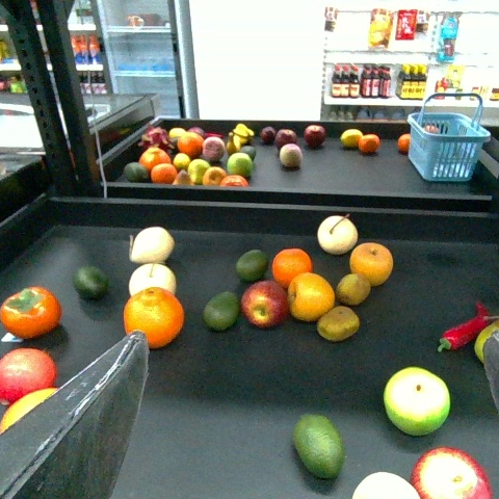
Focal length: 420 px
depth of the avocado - 19 in
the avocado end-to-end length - 3 in
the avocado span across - 2 in
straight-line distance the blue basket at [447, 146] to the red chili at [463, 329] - 32 in
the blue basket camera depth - 52 in
